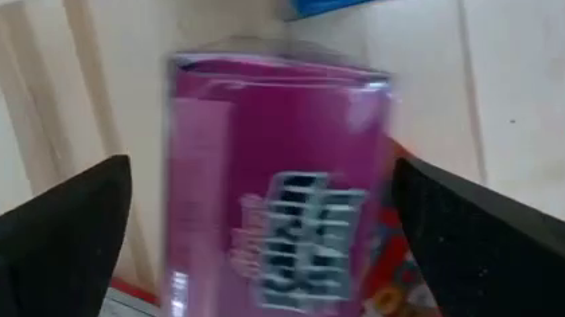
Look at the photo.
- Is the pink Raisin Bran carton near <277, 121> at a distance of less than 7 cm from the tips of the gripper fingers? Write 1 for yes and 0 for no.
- 1
